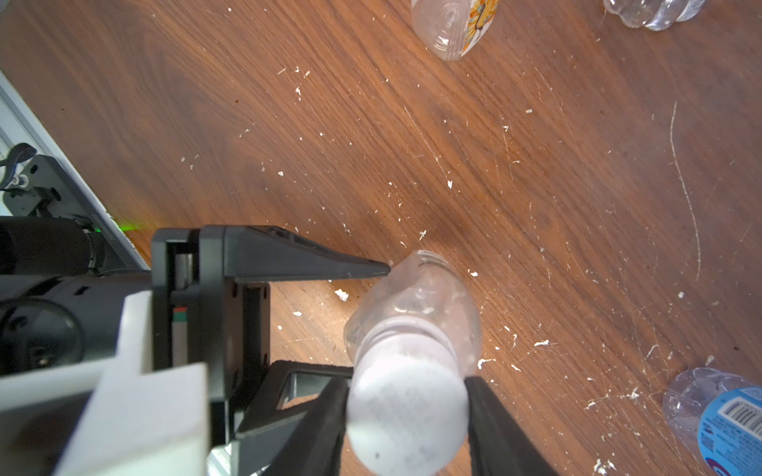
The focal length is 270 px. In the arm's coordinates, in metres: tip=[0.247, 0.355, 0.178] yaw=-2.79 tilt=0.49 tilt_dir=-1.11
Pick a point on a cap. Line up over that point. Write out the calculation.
Cap: pixel (408, 416)
Where the gripper would land: (395, 392)
Error right in the image ~ 0.005 m
Error up in the image ~ 0.001 m
Image right, in the arm's axes = (cos(yaw), sin(yaw)) = (cos(-2.79), sin(-2.79)) = (-0.939, -0.344)
Image up, in the arm's axes = (-sin(yaw), cos(yaw)) = (0.344, -0.939)
Move = error right * image right + error up * image up = 0.005 * (-0.939, -0.344) + 0.001 * (0.344, -0.939) = (-0.004, -0.003) m
New position = tip + move = (0.247, 0.355) + (-0.004, -0.003) = (0.243, 0.352) m
Length of the move = sqrt((-0.004)**2 + (-0.003)**2) = 0.005 m
Already lined up (within 0.02 m)? 0.005 < 0.02, so yes
